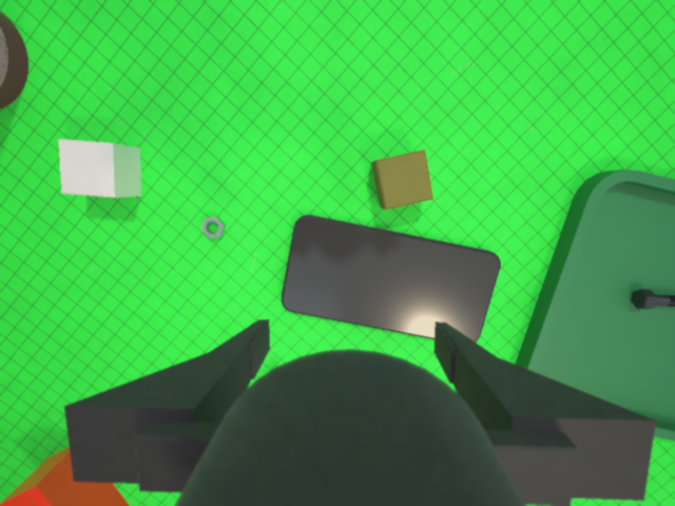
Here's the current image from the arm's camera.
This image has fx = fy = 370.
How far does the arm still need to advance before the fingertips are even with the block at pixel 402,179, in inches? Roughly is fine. approx. 3 in
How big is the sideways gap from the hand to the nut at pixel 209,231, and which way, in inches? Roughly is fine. left by 4 in
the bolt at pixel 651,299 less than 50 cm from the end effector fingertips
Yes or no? yes
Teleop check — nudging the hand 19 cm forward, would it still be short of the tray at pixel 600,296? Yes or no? no
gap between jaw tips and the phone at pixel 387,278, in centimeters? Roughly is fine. approx. 10 cm
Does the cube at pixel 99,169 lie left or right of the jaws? left
